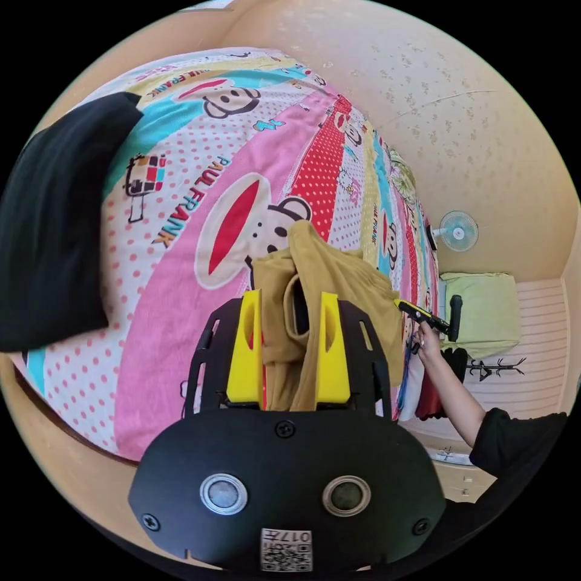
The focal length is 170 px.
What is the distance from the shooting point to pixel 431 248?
1214 millimetres

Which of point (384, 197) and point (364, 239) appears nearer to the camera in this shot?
point (364, 239)

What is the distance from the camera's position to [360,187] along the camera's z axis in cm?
46.0

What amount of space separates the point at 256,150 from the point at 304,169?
0.118 meters

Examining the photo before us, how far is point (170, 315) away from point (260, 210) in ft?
0.681

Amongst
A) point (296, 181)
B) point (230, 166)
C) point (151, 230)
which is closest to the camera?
point (151, 230)

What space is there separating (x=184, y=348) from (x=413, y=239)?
113.6cm

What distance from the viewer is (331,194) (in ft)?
1.185

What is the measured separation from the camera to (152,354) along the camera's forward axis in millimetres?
146

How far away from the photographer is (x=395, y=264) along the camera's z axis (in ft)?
1.945

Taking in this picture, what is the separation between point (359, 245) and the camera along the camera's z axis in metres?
0.410

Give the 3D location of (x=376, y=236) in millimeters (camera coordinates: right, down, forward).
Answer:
(268, -192, 492)

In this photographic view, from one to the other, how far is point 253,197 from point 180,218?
0.124 meters

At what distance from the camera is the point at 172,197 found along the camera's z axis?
0.171 meters

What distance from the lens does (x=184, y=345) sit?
0.561 ft

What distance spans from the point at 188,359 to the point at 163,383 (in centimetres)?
4.4

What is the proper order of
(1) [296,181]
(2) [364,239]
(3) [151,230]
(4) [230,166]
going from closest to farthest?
(3) [151,230] < (4) [230,166] < (1) [296,181] < (2) [364,239]

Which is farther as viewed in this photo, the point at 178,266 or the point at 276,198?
the point at 276,198

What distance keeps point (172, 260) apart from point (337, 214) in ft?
1.133

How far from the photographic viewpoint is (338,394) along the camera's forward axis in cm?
6.3

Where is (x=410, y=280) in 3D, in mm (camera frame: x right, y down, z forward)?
(546, -74, 684)

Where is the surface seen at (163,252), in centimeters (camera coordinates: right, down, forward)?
(-15.9, -5.3, 16.7)

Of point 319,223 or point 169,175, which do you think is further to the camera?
point 319,223
